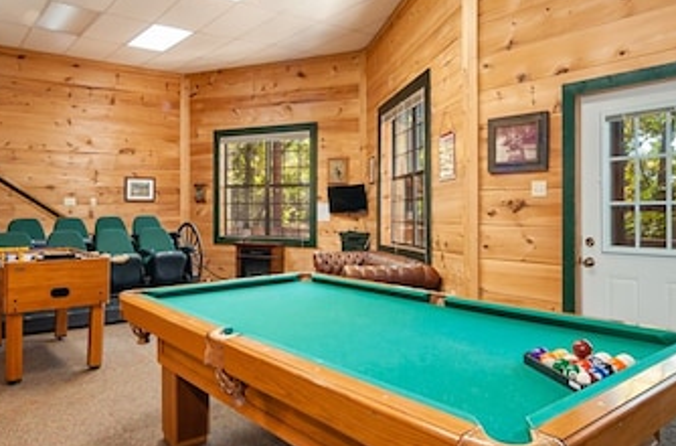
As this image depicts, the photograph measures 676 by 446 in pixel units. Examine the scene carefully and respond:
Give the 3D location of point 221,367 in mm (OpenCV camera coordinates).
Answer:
(-386, 476, 1738)

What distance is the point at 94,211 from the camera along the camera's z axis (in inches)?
297

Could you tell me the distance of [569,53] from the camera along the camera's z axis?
3406 mm

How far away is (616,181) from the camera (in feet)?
11.0

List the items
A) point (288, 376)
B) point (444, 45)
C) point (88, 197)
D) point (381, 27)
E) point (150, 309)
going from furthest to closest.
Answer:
point (88, 197) > point (381, 27) > point (444, 45) > point (150, 309) > point (288, 376)

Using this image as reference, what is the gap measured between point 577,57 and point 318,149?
4375 millimetres

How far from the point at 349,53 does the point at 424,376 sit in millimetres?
6272

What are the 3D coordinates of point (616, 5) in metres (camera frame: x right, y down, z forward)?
(1.64, -1.29, 3.19)

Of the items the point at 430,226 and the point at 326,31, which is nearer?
the point at 430,226

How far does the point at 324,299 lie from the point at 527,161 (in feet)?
6.00

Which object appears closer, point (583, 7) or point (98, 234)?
point (583, 7)

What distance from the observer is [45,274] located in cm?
372

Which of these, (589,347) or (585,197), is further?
(585,197)

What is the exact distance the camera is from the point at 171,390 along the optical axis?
2.63 meters

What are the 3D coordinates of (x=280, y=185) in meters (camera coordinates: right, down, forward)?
(-0.86, -0.55, 7.81)

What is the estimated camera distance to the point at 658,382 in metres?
1.31

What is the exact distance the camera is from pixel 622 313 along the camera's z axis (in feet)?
10.8

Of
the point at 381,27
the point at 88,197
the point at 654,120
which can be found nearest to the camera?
the point at 654,120

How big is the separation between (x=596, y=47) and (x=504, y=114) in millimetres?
699

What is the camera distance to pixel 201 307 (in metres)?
2.47

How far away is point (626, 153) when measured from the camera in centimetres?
331

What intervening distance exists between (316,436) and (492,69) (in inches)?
123

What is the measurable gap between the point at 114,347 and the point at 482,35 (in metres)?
3.91
